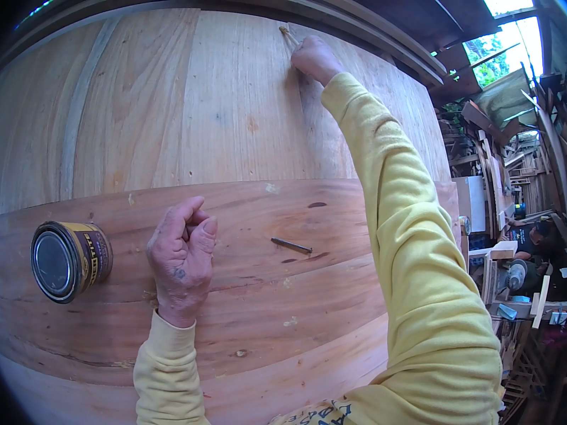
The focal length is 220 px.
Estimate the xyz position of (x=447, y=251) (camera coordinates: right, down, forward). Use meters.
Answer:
(0.161, 0.039, 0.167)

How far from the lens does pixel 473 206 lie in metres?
1.642

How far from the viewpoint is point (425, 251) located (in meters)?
0.172

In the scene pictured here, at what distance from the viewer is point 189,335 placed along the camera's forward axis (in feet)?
0.731

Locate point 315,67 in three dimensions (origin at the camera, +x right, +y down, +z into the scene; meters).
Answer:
(0.049, -0.239, 0.299)

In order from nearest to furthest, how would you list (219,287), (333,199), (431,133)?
(219,287) < (333,199) < (431,133)

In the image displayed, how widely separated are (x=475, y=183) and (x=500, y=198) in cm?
33.9

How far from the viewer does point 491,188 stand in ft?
4.436

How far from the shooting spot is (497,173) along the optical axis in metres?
1.342

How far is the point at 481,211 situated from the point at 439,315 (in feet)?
7.918

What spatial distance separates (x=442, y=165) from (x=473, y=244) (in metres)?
2.182

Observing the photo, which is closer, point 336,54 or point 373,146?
point 373,146

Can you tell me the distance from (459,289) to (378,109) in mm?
245

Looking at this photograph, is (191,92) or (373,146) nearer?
(373,146)

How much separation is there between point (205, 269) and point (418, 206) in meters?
0.240

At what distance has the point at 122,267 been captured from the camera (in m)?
0.236

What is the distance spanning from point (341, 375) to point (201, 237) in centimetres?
41.2

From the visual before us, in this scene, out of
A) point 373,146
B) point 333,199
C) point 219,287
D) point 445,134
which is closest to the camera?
point 373,146

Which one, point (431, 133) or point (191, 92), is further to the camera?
point (431, 133)

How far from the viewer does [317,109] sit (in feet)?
1.278

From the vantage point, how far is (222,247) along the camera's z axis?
0.301 m

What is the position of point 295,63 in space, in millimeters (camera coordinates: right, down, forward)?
(18, -270, 329)

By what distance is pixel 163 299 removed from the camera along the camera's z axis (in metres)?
0.207
